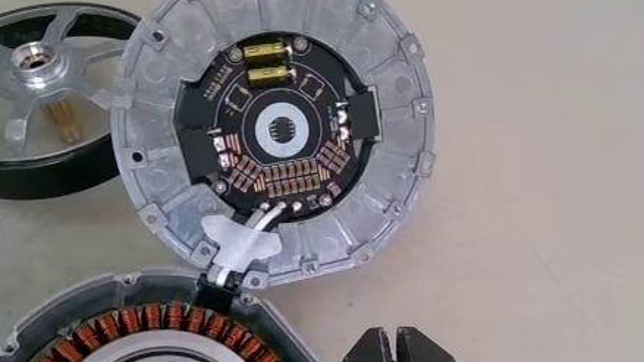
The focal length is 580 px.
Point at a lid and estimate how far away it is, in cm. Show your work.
Location: (273, 94)
Opposite edges: (114, 142), (432, 102)
Apparent size = sqrt((432 - 114)^2 + (142 - 102)^2) = 321 px
Real size: about 9.2 cm
Depth = focal length * real size / apparent size = 580 * 9.2 / 321 = 16.6 cm
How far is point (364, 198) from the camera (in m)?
0.178
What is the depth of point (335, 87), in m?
0.171
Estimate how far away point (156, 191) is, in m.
0.160
